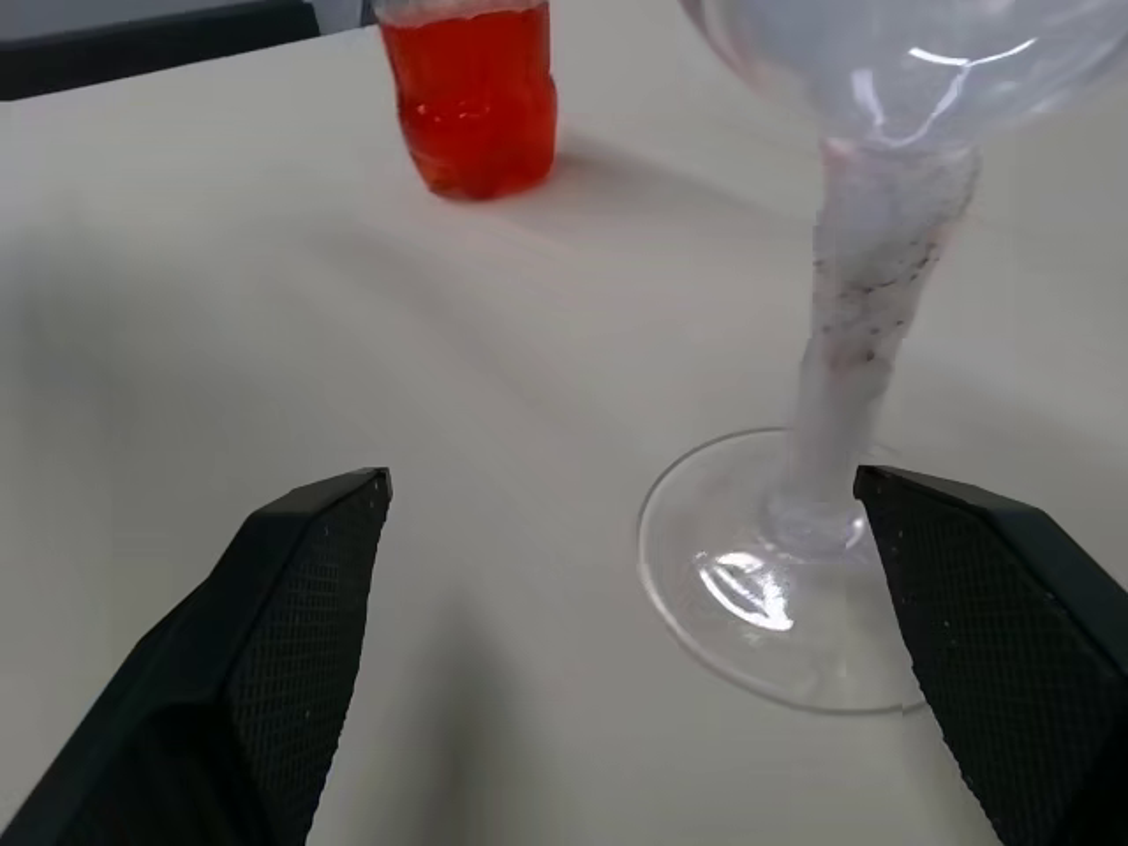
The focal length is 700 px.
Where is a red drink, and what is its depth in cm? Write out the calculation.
Location: (476, 87)
Endpoints: (398, 113), (554, 94)
Size in pixels = √((554 − 398)² + (113 − 94)²) = 157 px
Actual size ≈ 6.3 cm
Depth = focal length × actual size / size in pixels = 700 × 6.3 / 157 = 28.1 cm
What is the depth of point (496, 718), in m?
0.125
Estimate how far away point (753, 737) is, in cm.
11.9
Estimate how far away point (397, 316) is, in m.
0.233
